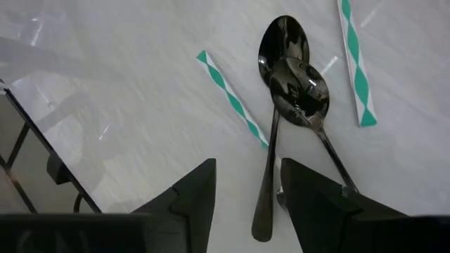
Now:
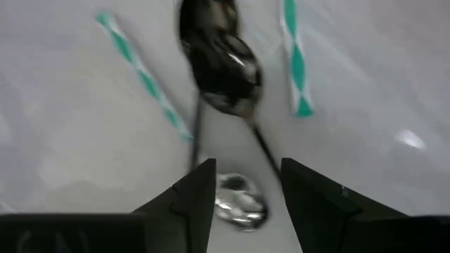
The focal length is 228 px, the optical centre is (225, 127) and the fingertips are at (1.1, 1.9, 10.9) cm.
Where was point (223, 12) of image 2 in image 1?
[300, 47]
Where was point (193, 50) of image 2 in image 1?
[271, 75]
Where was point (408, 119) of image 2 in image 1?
out of view
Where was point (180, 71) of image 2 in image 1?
[261, 95]
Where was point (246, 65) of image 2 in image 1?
[316, 85]
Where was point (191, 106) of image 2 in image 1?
[269, 120]
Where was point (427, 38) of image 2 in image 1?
out of view
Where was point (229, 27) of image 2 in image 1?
[303, 58]
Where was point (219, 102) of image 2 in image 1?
[291, 115]
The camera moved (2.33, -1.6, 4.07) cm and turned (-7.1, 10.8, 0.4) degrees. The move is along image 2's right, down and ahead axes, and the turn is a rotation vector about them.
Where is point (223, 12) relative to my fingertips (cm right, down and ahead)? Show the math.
Same point in image 1: (300, 47)
Lens distortion: small
Corrected for the turn = (300, 47) rotated by (7.1, -10.8, -0.4) degrees = (257, 18)
Parallax in x = 257 - 223 = 34 px
Pixels from centre = 257 - 225 = 32 px
Depth = (focal length · move right - pixels from centre · move ahead) / parallax = (228 · 2.33 - 32 · 4.07) / 34 = (531.24 - 130.24) / 34 = 401 / 34 = 11.8 cm
Right of the camera = (x - centre x) · depth / focal length = (223 - 225) · 11.8 / 228 = -0.1 cm
Down from the camera = (y - centre y) · depth / focal length = (12 - 127) · 11.8 / 228 = -6.0 cm
From the fingertips = (right, down, depth) - fingertips = (-0.1, -6.0, 11.8) - (1.1, 1.9, 10.9) = (-1.2, -7.9, 0.9) cm
Between the fingers? no
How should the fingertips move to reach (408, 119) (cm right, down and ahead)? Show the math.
Same point in image 1: out of view, so can't triangulate
Estimated depth ≈ 12.7 cm
Right of the camera = (x - centre x) · depth / focal length = (408 - 225) · 12.7 / 228 = 10.2 cm
Down from the camera = (y - centre y) · depth / focal length = (119 - 127) · 12.7 / 228 = -0.4 cm
From the fingertips = (right, down, depth) - fingertips = (10.2, -0.4, 12.7) - (1.1, 1.9, 10.9) = (9.1, -2.3, 1.8) cm
Between the fingers? no
